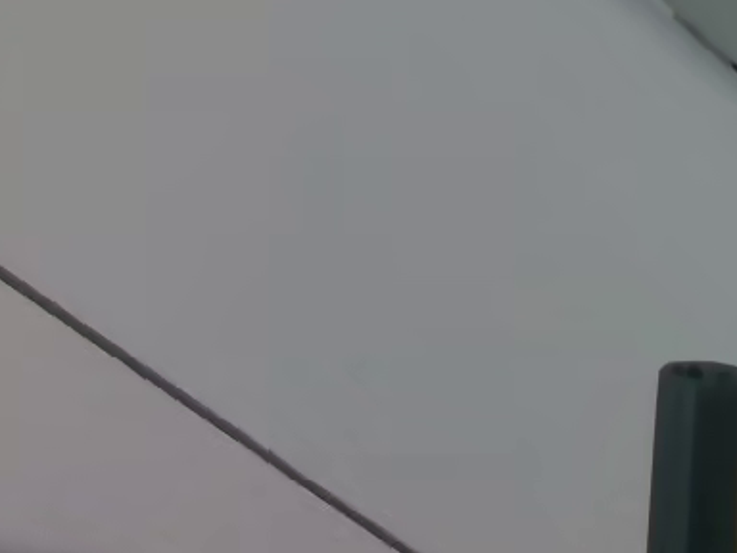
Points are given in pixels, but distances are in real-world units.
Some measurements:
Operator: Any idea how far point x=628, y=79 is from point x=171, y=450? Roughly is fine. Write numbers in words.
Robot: Thirty-six centimetres
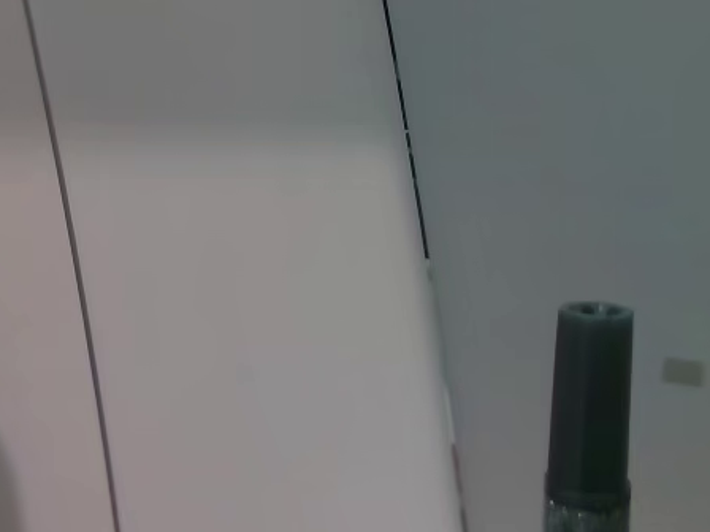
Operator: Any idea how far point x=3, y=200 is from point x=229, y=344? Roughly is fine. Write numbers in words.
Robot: Eighteen centimetres
